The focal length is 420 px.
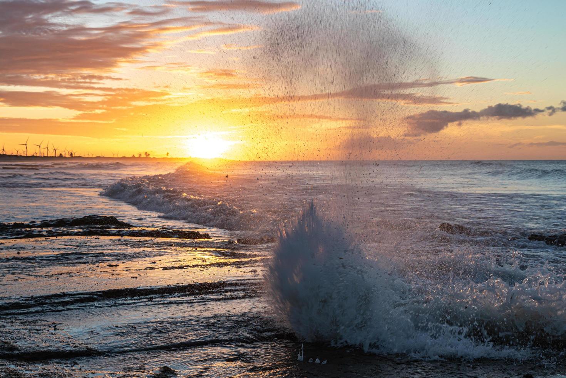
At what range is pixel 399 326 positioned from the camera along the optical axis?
515cm

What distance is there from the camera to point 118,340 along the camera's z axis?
16.2 ft

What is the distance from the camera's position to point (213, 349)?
15.7ft

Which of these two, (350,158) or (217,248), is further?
(350,158)

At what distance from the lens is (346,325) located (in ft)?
17.0

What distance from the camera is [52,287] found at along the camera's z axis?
279 inches

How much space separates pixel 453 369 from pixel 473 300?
1536 millimetres

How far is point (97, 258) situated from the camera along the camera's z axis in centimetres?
957

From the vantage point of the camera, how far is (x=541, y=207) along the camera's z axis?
72.9 ft

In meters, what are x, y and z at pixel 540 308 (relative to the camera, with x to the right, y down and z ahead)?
(3.41, 1.58, 5.58)

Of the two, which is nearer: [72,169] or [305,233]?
[305,233]

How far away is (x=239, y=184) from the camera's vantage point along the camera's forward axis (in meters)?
40.3

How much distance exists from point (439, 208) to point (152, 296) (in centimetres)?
1831

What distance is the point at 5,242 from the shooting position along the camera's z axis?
11.2 m

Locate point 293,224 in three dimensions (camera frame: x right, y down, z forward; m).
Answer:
(0.16, 0.50, 5.98)

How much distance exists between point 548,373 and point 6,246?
38.1 feet

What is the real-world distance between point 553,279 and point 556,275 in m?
0.92

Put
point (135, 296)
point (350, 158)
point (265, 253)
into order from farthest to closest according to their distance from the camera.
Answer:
point (350, 158)
point (265, 253)
point (135, 296)

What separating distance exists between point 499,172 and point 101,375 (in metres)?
66.6

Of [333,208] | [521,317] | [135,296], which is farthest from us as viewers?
[333,208]

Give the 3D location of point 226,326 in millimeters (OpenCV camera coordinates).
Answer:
(-737, 1775, 5469)

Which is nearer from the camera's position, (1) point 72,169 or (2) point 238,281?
(2) point 238,281

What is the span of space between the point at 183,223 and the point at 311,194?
1320cm
